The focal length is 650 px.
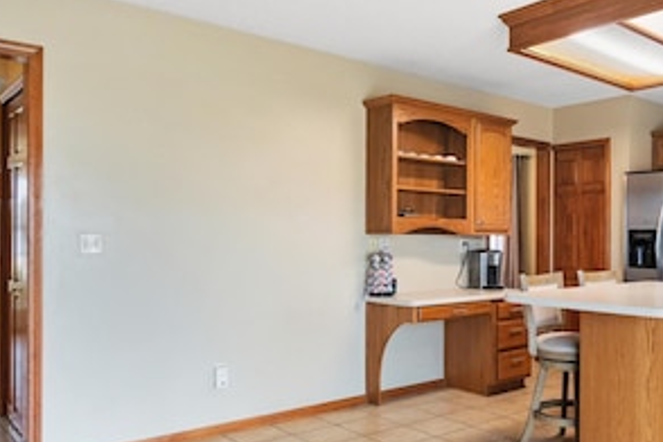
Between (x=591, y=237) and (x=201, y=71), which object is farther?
(x=591, y=237)

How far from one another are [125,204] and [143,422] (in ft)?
3.89

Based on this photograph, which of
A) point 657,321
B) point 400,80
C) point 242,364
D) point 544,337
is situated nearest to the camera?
point 657,321

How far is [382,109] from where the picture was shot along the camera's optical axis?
4.50 meters

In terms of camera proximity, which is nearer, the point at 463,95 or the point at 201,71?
the point at 201,71

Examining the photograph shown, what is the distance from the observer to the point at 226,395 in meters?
4.02

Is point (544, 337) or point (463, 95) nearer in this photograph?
point (544, 337)

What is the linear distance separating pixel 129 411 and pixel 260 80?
204 centimetres

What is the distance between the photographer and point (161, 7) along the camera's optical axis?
3.81 metres

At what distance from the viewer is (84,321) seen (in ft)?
11.9

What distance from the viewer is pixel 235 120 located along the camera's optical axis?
4084 mm

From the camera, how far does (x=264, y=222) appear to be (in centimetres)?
417

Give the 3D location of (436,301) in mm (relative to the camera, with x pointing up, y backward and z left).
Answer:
(-537, -4257, -712)

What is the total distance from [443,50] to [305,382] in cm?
235

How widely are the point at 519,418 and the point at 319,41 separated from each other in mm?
2728

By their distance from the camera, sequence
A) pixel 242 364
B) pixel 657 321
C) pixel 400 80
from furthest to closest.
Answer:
pixel 400 80 → pixel 242 364 → pixel 657 321

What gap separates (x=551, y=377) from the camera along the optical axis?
16.7 feet

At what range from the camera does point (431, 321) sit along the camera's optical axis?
4.49 metres

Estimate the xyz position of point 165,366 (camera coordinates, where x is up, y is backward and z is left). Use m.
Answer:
(-0.81, -3.84, 0.88)

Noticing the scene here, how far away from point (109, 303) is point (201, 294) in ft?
1.59

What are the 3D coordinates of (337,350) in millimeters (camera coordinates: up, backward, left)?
(-879, -4424, -63)

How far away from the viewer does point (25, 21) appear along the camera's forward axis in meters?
3.53

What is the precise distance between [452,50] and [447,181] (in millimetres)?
1071
